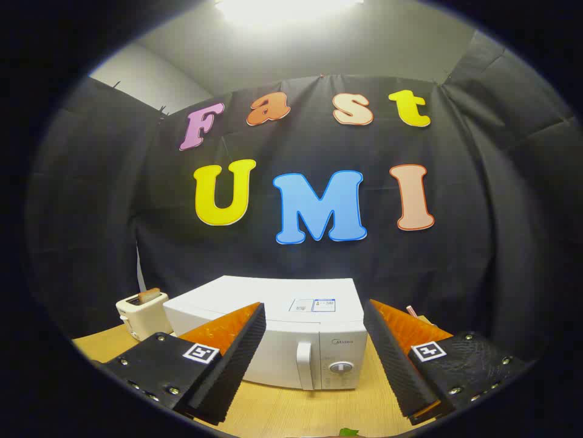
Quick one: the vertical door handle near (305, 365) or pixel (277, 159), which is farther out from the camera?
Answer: Pixel (277, 159).
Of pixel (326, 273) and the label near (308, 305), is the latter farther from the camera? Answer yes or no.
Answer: No.
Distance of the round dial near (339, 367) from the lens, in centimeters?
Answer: About 22.7 centimeters.
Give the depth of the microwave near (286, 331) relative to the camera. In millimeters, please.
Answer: About 244 millimeters.
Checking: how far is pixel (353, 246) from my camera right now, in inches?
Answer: About 25.0 inches.
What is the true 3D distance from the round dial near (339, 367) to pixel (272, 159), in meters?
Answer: About 0.752 meters.
